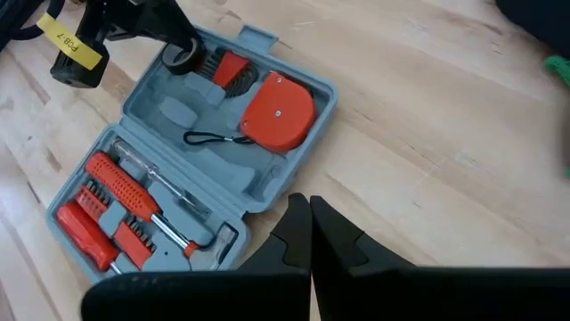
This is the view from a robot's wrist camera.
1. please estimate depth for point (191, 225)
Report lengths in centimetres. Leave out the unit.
24.3
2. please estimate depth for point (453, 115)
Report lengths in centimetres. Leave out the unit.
22.0
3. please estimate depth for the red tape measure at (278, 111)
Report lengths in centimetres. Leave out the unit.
24.0
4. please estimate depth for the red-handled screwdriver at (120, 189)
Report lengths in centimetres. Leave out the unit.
27.5
